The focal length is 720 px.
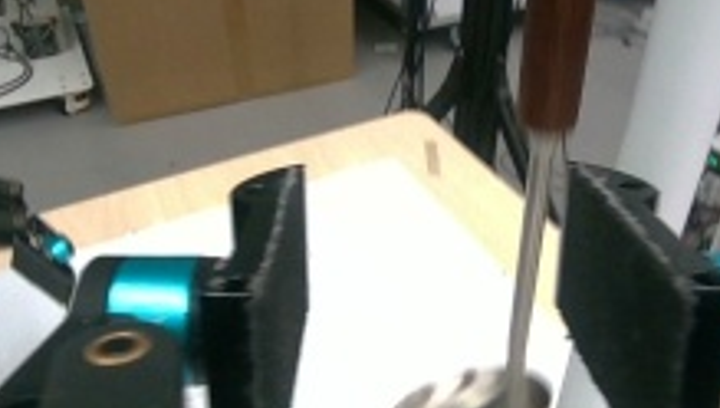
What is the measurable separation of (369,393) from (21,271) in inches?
9.51

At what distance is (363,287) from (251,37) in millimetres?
1575

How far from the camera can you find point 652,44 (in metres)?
0.149

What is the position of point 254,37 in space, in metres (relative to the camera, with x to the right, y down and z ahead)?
(-0.299, -0.473, 2.030)

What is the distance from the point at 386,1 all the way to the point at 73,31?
3.359 ft

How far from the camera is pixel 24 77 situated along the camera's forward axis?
206.4cm

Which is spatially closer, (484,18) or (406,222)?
(406,222)

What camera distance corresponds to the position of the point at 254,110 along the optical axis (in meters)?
2.058

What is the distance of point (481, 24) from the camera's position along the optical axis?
1.515 meters

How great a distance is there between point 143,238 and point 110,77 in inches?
56.15

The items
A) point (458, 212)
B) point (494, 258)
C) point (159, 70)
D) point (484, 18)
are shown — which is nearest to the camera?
point (494, 258)

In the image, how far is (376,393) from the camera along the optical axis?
1.623 ft

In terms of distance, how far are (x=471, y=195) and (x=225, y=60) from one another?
1.474m

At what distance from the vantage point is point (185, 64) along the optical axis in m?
1.989

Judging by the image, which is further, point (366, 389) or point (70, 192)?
point (70, 192)

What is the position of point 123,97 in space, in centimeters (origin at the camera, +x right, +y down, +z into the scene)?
(-65.3, -29.5, 196.9)

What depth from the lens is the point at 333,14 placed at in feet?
6.880

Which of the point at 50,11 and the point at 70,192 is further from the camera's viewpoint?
the point at 50,11

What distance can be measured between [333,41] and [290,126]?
13.08 inches

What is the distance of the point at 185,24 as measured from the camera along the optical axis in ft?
6.320

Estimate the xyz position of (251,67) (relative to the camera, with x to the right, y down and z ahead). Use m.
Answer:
(-0.315, -0.397, 2.078)

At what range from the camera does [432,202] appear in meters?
0.670

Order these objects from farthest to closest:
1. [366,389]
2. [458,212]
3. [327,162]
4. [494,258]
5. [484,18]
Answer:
1. [484,18]
2. [327,162]
3. [458,212]
4. [494,258]
5. [366,389]
